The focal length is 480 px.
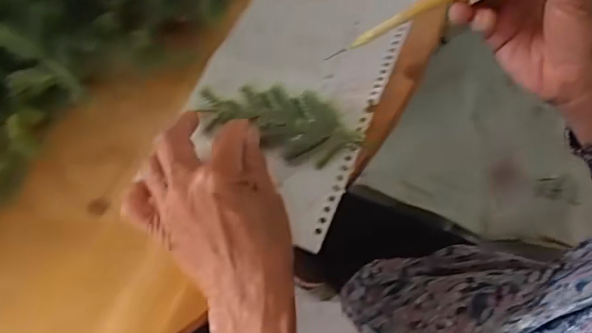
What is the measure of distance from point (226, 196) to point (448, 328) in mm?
229

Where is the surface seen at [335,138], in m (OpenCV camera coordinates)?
(0.028, -0.020, 0.338)

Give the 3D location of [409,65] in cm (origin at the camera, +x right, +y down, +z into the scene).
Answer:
(8.9, -7.9, 37.7)

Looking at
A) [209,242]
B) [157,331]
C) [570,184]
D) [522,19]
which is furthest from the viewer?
[570,184]

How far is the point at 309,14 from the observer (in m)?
0.40

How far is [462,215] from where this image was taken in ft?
3.24

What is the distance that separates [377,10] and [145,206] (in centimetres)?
24.6

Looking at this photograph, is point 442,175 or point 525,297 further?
point 442,175

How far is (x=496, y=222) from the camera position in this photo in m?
0.98

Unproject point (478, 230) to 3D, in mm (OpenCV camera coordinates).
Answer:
(374, 132, 992)

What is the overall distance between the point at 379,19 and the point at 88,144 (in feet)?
0.89

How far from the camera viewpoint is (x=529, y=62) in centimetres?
32.8

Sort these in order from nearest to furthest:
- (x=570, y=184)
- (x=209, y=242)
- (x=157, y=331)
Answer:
(x=209, y=242), (x=157, y=331), (x=570, y=184)

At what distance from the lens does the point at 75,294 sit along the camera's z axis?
0.31 meters

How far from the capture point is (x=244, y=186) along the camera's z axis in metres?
0.27

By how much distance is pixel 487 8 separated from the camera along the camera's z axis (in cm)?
31.5

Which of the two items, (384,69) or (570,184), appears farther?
(570,184)

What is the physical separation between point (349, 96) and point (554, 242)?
774mm

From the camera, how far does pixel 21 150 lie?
32.9 centimetres

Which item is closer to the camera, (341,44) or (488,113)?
(341,44)

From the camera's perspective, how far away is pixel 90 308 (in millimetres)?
303

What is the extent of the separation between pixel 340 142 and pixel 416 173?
69.1 centimetres

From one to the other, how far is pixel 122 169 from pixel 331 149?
0.20 m
